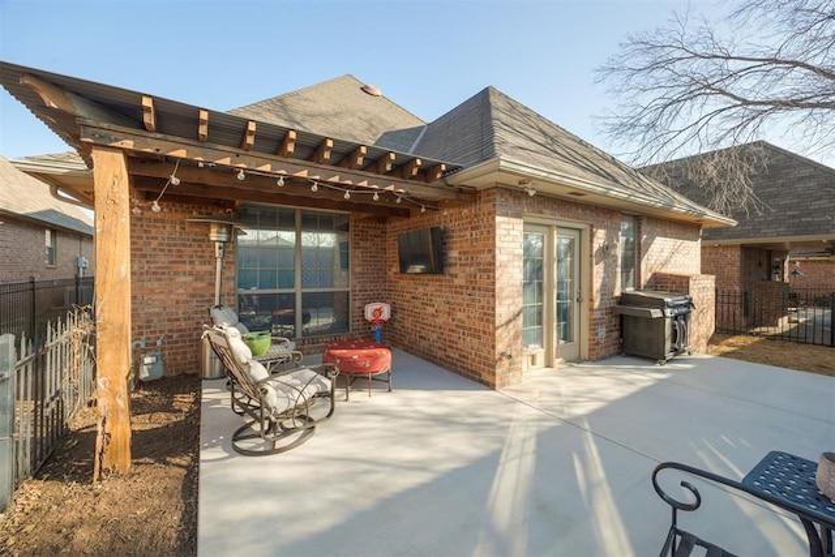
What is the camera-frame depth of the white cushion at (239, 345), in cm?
310.5
